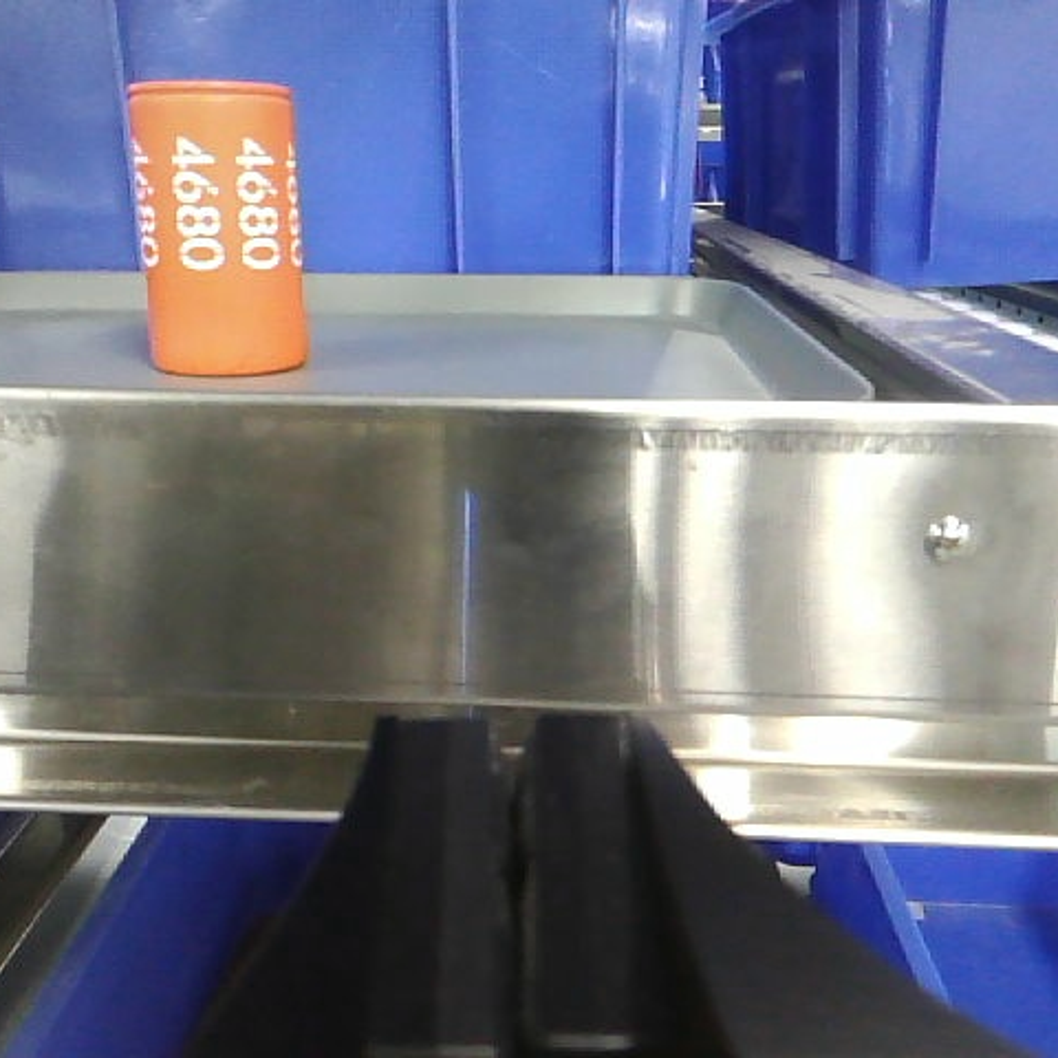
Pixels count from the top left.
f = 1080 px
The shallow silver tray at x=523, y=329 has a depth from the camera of 41.6 cm.
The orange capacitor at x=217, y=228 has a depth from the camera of 30.5 cm.
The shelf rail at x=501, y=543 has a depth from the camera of 20.7 cm.
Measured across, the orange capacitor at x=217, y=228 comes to 4.5 cm.
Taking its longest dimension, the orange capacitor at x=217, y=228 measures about 8.2 cm.
